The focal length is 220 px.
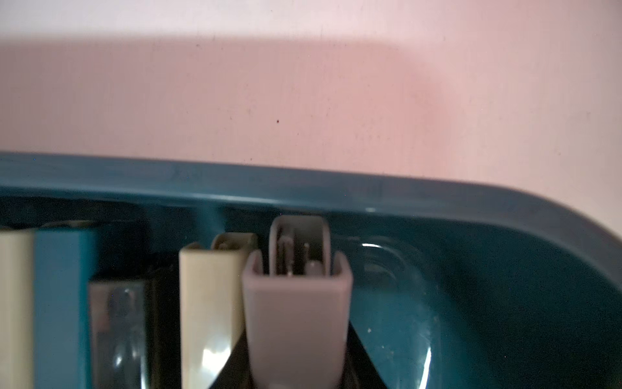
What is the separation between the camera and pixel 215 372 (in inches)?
3.14

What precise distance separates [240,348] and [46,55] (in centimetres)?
18.8

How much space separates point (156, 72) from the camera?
0.123 m

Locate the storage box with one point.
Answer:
(437, 198)

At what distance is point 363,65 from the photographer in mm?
116

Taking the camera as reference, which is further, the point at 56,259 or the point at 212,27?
the point at 212,27

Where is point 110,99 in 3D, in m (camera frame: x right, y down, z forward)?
(-0.110, -0.051, 0.125)

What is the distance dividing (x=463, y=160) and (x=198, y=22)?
16.0 centimetres

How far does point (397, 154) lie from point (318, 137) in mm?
43

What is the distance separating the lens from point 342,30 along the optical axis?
0.381ft

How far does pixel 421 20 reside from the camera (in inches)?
4.47

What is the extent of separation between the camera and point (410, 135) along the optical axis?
115 mm

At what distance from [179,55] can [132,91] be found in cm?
3.3

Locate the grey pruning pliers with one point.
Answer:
(296, 310)

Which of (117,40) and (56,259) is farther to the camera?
(117,40)

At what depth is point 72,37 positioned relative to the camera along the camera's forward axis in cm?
12.6

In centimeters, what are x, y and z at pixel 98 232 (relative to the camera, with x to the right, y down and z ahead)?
(-9.1, 1.6, 9.7)

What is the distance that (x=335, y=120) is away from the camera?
0.386 feet
